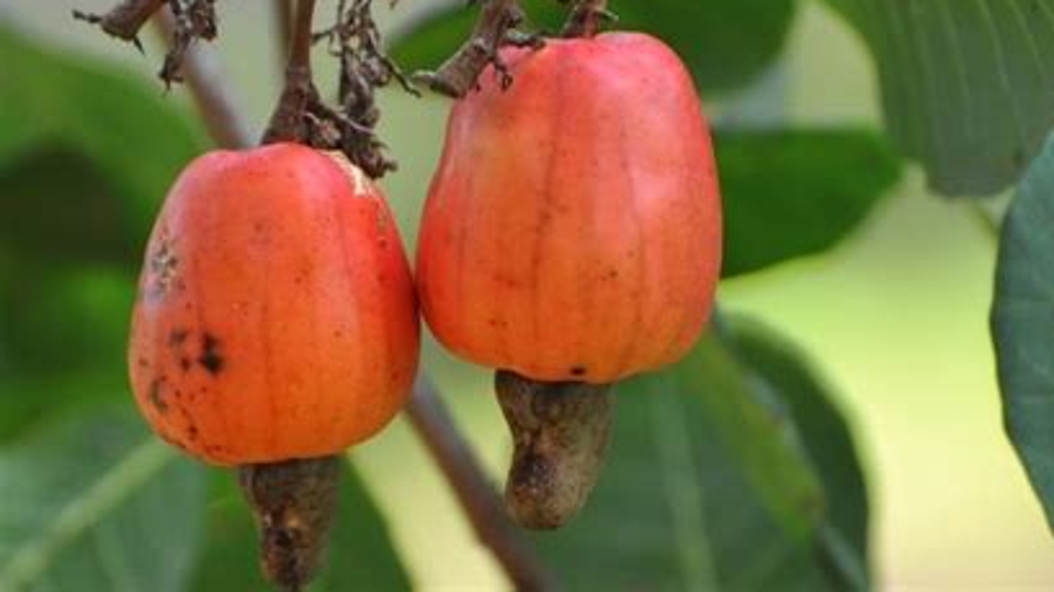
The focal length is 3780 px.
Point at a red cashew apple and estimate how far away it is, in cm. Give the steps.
Location: (573, 245)
Endpoints: (532, 523), (604, 34)
Size in the image = √((604 - 532)² + (523 - 34)²) = 494 px
True size ≈ 8.5 cm
Distance = focal length × true size / size in the image = 3780 × 8.5 / 494 = 65.0 cm
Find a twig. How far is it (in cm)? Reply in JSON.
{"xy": [362, 34], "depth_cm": 67.3}
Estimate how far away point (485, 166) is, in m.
0.647
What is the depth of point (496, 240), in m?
0.642
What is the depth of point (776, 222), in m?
0.938
